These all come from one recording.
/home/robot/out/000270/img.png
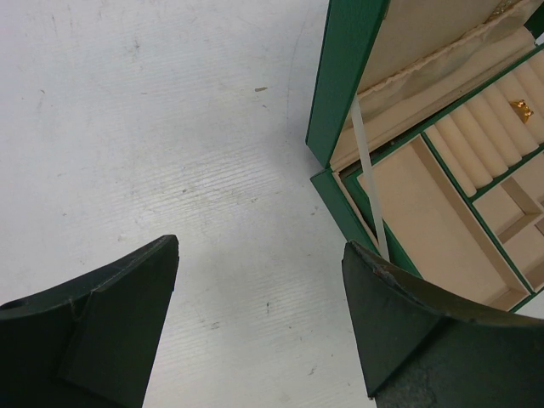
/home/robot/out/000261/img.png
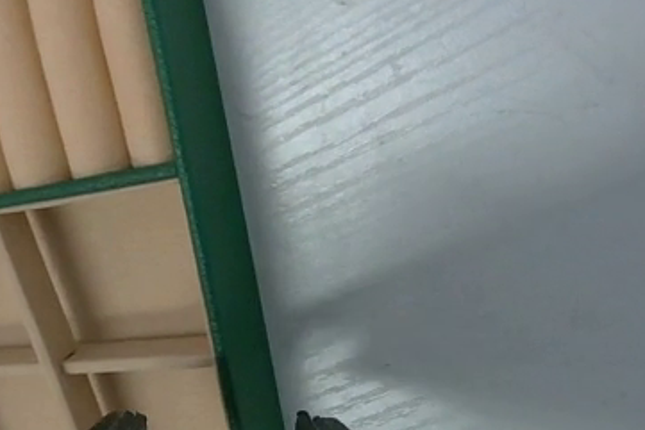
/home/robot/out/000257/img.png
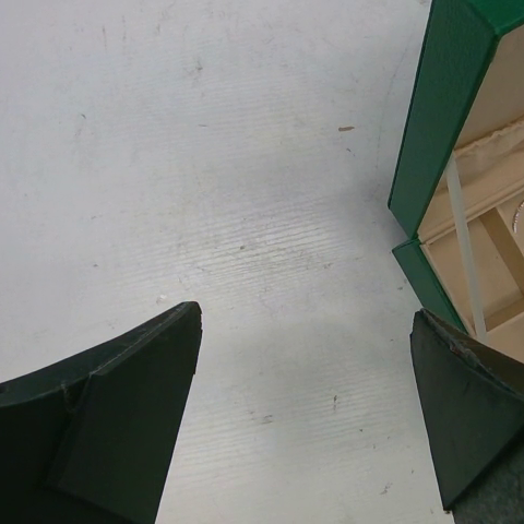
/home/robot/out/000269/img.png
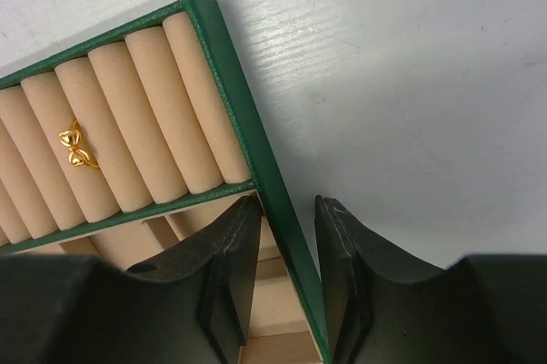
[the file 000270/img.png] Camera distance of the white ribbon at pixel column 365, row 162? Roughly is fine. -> The camera is 0.20 m from the white ribbon at pixel column 365, row 162.
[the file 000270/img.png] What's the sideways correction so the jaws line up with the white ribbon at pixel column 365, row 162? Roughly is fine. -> Close to 0.06 m right.
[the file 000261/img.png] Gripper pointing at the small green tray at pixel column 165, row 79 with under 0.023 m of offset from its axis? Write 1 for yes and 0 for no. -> 0
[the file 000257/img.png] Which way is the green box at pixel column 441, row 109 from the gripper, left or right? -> Right, that's it.
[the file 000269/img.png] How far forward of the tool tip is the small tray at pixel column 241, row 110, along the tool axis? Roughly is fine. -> It's 0.01 m.
